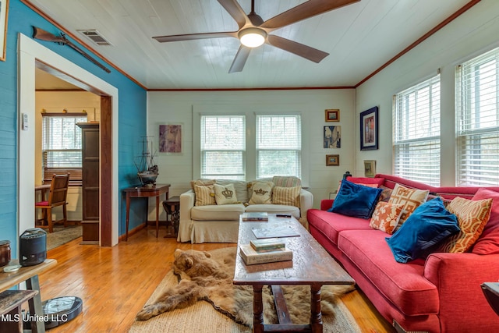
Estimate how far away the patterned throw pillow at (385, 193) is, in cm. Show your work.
Edges: (387, 187), (384, 201)
Real size ≈ 16.9 cm
Size in the image = √((387 - 384)² + (201 - 187)²) = 14 px
Focal length ≈ 240 px
Depth = focal length · real size / size in the image = 240 · 16.9 / 14 = 289.7 cm
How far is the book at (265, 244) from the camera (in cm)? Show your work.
Edges: (250, 245), (285, 243)
Real size ≈ 23.6 cm
Size in the image = √((285 - 250)² + (245 - 243)²) = 35 px
Depth = focal length · real size / size in the image = 240 · 23.6 / 35 = 161.8 cm
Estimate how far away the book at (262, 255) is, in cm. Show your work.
Edges: (240, 255), (292, 251)
Real size ≈ 32.7 cm
Size in the image = √((292 - 240)² + (255 - 251)²) = 52 px
Depth = focal length · real size / size in the image = 240 · 32.7 / 52 = 150.9 cm
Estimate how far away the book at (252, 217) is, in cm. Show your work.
Edges: (240, 216), (268, 216)
Real size ≈ 31.5 cm
Size in the image = 268 - 240 = 28 px
Depth = focal length · real size / size in the image = 240 · 31.5 / 28 = 270.0 cm
